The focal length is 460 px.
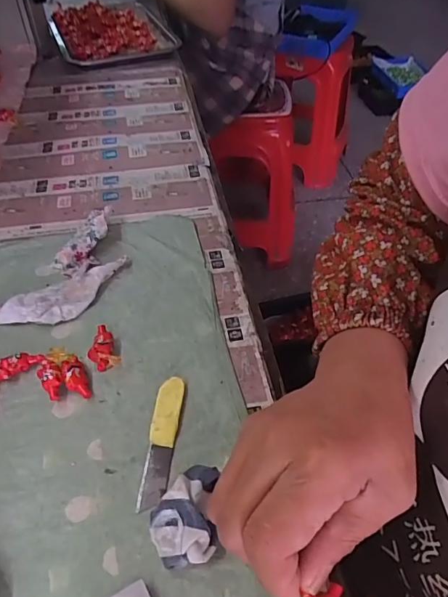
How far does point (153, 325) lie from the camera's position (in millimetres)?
421

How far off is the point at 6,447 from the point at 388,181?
35.1cm

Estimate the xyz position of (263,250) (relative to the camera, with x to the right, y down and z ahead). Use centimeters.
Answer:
(13.4, -15.8, 155.9)

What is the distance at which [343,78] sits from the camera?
1.599 m

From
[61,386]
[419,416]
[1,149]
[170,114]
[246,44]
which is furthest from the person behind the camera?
[246,44]

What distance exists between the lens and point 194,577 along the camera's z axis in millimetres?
276

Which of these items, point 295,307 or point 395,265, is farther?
point 295,307

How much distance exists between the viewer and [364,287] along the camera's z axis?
0.306 m

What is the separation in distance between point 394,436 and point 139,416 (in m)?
0.203

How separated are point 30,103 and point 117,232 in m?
0.360

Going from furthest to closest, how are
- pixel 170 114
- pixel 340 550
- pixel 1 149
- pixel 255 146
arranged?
pixel 255 146
pixel 170 114
pixel 1 149
pixel 340 550

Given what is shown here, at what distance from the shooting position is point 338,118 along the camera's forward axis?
5.606ft

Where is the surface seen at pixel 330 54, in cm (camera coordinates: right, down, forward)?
(32.4, -73.6, 144.4)

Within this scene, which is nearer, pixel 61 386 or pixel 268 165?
pixel 61 386

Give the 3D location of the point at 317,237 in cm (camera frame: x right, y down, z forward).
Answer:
(34.3, -22.0, 170.3)

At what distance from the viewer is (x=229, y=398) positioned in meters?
0.368

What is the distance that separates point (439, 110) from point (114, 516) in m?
0.336

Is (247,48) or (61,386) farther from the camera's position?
(247,48)

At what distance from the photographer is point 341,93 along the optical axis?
5.356 ft

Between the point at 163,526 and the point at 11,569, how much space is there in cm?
9.8

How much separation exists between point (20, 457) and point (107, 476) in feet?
0.222

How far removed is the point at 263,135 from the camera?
1255 millimetres

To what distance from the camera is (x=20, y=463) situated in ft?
1.087
